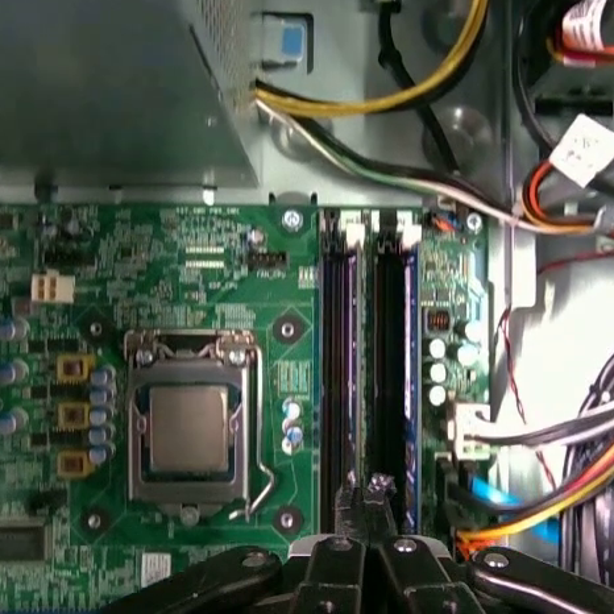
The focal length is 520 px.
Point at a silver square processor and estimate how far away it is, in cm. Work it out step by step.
Pixel: (190, 426)
Endpoints: (189, 385), (189, 473)
Size in pixels = 473 - 385 = 88 px
True size ~ 3.4 cm
Depth = focal length * true size / size in pixels = 520 * 3.4 / 88 = 20.1 cm
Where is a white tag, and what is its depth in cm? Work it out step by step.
Pixel: (589, 148)
Endpoints: (564, 136), (606, 165)
Size in pixels = sqrt((606 - 564)**2 + (165 - 136)**2) = 51 px
True size ~ 1.3 cm
Depth = focal length * true size / size in pixels = 520 * 1.3 / 51 = 13.3 cm
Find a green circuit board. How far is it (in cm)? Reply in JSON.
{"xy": [110, 245], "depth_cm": 20.6}
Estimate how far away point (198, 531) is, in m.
0.20
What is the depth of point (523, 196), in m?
0.19
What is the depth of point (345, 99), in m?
0.22
